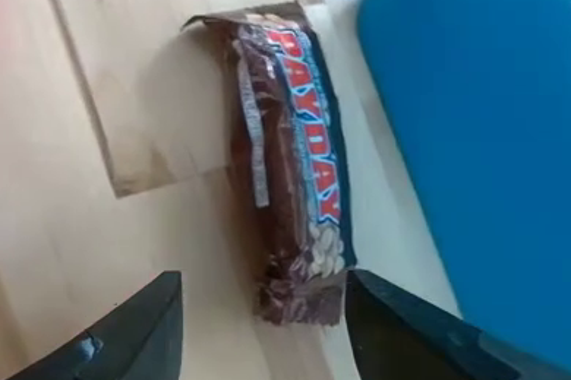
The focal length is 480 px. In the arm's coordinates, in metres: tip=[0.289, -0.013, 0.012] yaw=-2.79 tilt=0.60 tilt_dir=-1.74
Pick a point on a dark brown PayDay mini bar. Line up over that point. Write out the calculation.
Dark brown PayDay mini bar: pixel (295, 174)
Where the gripper would land: (239, 294)
Gap right in the image ~ 0.009 m
Gap up in the image ~ 0.031 m
Image right, in the arm's axes = (cos(yaw), sin(yaw)) = (cos(-2.79), sin(-2.79)) = (-0.939, -0.344)
Image up, in the arm's axes = (-sin(yaw), cos(yaw)) = (0.344, -0.939)
Move = gap right * image right + gap up * image up = 0.009 * (-0.939, -0.344) + 0.031 * (0.344, -0.939) = (0.002, -0.032) m
Goal = tip + move = (0.289, -0.013) + (0.002, -0.032) = (0.291, -0.045) m
Length of the move = sqrt(0.002**2 + (-0.032)**2) = 0.032 m
Lined up to begin with (within 0.02 m)? 0.032 >= 0.02, so no
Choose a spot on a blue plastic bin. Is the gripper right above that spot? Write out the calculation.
Blue plastic bin: pixel (499, 145)
Where the gripper would land: (239, 294)
Gap right in the image ~ 0.061 m
Gap up in the image ~ 0.039 m
Image right, in the arm's axes = (cos(yaw), sin(yaw)) = (cos(-2.79), sin(-2.79)) = (-0.939, -0.344)
Image up, in the arm's axes = (-sin(yaw), cos(yaw)) = (0.344, -0.939)
Move = gap right * image right + gap up * image up = 0.061 * (-0.939, -0.344) + 0.039 * (0.344, -0.939) = (-0.044, -0.058) m
Goal = tip + move = (0.289, -0.013) + (-0.044, -0.058) = (0.245, -0.071) m
Length of the move = sqrt((-0.044)**2 + (-0.058)**2) = 0.073 m
Lined up (within 0.02 m)? 0.073 >= 0.02, so no
